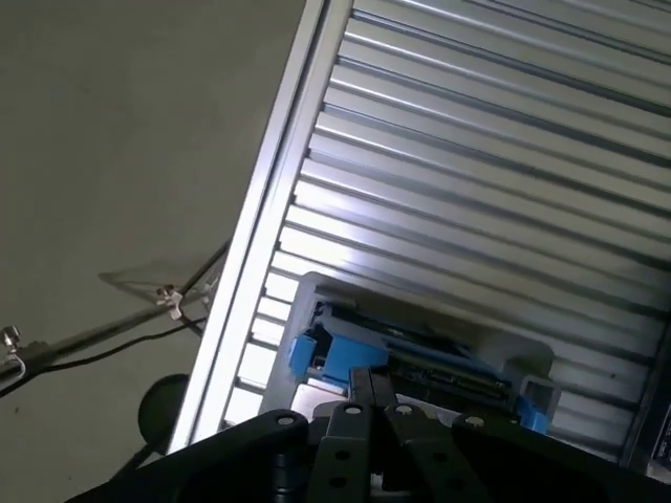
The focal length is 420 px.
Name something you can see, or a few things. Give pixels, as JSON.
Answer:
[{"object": "disk", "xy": [419, 351]}]

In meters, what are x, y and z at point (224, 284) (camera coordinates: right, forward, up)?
(-0.093, 0.349, -0.023)

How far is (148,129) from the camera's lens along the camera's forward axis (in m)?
1.193

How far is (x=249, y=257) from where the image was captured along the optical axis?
350 millimetres

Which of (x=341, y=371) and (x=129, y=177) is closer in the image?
(x=341, y=371)

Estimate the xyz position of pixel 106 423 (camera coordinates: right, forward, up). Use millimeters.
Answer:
(-651, 1169, -474)

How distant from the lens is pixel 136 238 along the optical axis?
3.870 ft

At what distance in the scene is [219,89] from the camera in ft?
3.888

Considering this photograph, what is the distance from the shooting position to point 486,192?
344 mm

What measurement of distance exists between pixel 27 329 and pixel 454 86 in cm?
135.4

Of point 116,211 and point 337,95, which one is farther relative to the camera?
point 116,211

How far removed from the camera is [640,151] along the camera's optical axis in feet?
1.115

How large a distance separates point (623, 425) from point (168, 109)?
1.251 m

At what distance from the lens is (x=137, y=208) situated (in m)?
1.183

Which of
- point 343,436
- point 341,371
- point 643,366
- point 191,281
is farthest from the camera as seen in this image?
point 191,281

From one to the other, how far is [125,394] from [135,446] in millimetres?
152

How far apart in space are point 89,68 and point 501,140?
1.314 m

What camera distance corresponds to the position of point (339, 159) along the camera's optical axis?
35.1cm
